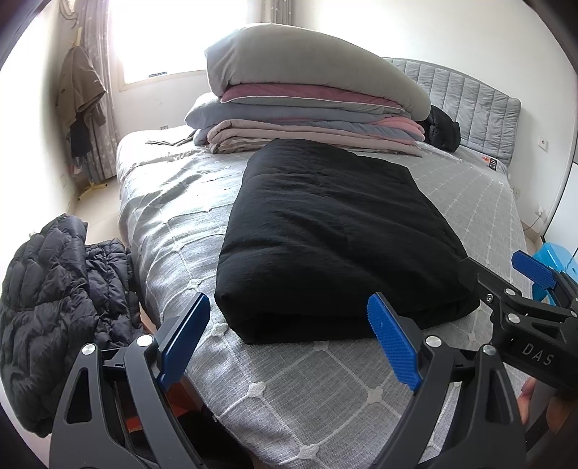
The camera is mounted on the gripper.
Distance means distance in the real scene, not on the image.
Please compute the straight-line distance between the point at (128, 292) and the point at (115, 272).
roughly 40mm
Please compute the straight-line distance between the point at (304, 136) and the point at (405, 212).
roughly 599mm
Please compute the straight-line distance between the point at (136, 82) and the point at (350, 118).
roughly 2647mm
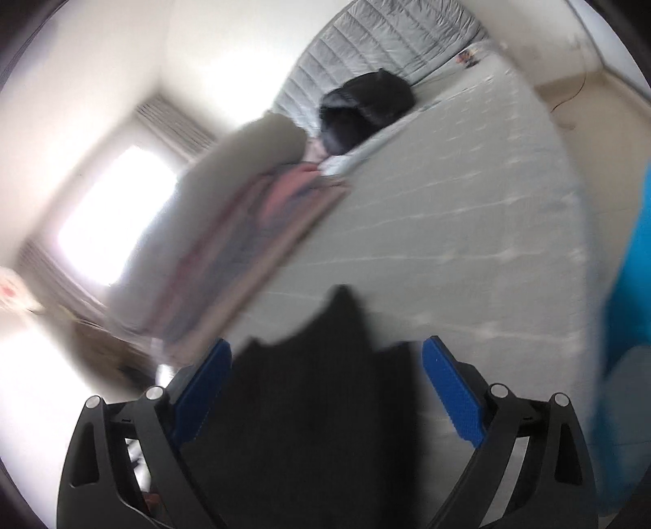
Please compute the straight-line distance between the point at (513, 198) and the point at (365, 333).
roughly 228mm
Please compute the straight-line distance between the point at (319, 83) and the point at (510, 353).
roughly 1911mm
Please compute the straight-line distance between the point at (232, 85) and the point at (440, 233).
roughly 2504mm
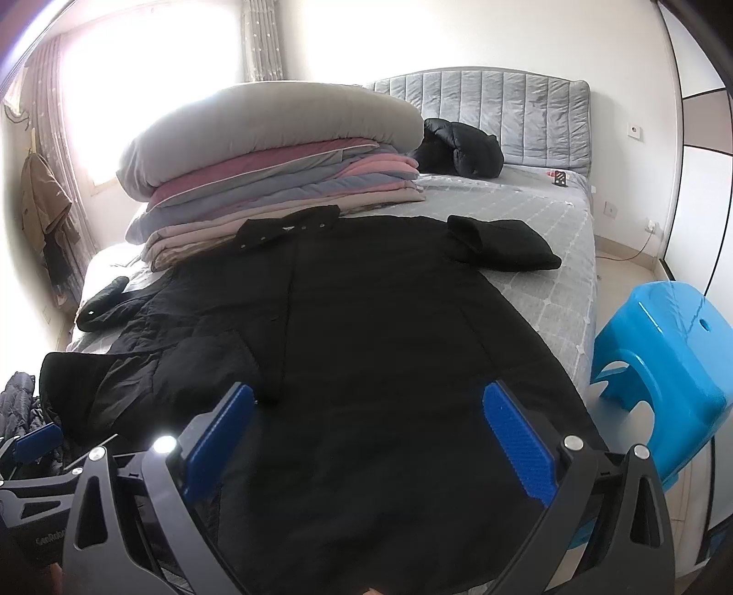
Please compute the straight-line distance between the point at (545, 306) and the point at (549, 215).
roughly 527mm
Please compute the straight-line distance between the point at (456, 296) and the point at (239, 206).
roughly 650mm
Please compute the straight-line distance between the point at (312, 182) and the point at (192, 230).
roughly 375mm
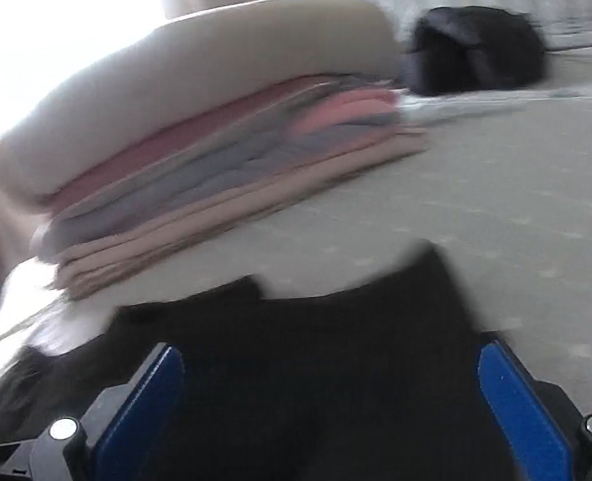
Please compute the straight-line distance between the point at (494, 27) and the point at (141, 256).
roughly 1109mm
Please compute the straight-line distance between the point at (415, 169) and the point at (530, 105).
roughly 413mm
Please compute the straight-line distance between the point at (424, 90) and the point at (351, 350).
roughly 1035mm
